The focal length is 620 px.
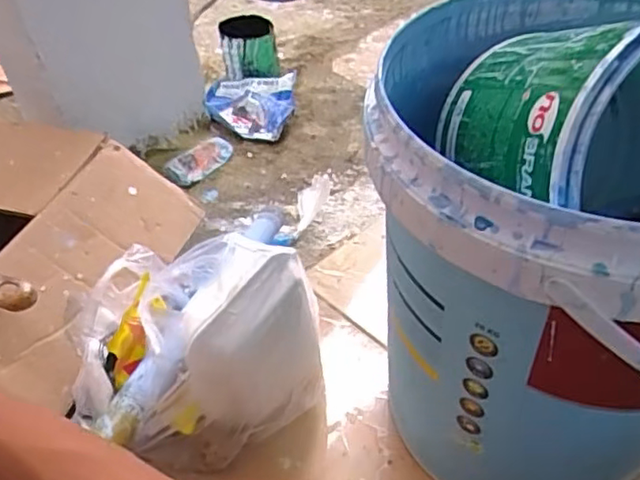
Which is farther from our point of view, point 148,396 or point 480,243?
point 148,396

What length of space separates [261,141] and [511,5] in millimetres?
561

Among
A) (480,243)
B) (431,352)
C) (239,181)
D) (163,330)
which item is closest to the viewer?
(480,243)

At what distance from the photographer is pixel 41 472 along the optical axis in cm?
30.7

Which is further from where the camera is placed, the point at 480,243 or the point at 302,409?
the point at 302,409

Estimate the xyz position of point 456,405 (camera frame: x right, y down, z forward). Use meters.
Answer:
(0.104, 0.126, 0.470)

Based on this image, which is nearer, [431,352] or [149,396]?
[431,352]

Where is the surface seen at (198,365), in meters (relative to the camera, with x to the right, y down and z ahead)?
(-0.102, 0.106, 0.520)

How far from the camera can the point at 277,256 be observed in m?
0.534

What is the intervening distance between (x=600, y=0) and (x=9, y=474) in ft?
1.717

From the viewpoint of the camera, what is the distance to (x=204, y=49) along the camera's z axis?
51.06 inches

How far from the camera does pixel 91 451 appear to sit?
0.325 metres

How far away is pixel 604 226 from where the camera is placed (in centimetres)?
29.1

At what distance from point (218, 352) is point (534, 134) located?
0.309 metres

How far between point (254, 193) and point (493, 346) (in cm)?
58.8

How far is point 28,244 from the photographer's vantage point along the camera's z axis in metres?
0.631

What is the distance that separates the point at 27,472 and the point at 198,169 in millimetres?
705

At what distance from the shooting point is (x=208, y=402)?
1.812 ft

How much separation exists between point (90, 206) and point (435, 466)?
457 millimetres

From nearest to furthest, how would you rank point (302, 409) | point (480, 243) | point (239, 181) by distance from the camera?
point (480, 243) < point (302, 409) < point (239, 181)

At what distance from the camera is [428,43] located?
488mm

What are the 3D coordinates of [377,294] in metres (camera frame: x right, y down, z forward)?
(0.070, 0.066, 0.751)

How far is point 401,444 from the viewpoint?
605 mm
